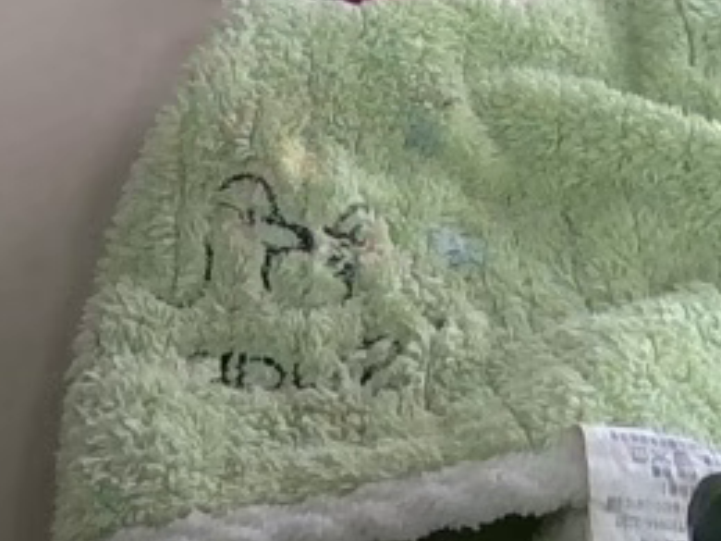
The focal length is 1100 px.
I want to know how far point (564, 215) is from the camera. Report lengths in inches. Round it. Return JSON. -> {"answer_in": 8}
how far away is point (231, 156) from the camera in this shot
Report lengths in inches. Round it. Return JSON. -> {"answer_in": 8}
Range to point (456, 123)? Report lengths in inches. Round it. Return JSON. -> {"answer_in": 8}
Depth of point (689, 142) from the viewer? Report lengths in inches. Round it. Return JSON. -> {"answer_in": 8}
Estimate how far from the lens point (456, 98) is. Report lengths in inches. Round it. Return JSON. -> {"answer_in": 8}
What's the distance from my viewpoint to point (705, 192)? Report lengths in inches. Round it. Return JSON. -> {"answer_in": 8}
